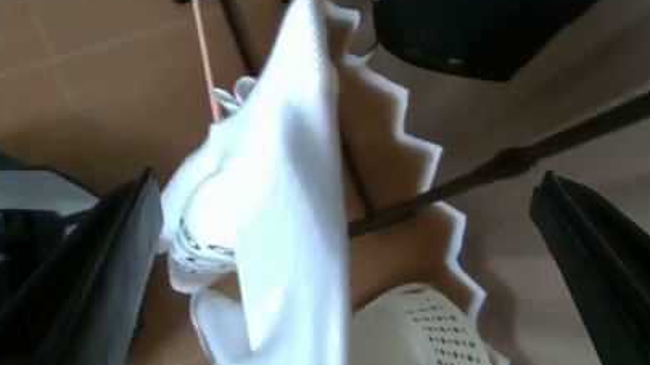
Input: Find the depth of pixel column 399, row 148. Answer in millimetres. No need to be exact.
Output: 1374 millimetres
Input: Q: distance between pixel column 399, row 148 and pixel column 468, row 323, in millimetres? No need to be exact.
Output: 509 millimetres
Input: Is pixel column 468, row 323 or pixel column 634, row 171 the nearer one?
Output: Pixel column 634, row 171
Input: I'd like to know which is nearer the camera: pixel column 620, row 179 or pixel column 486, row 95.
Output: Pixel column 620, row 179
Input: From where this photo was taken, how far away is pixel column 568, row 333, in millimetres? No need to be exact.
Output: 1031 millimetres
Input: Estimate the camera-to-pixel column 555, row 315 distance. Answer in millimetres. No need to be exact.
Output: 1054 millimetres
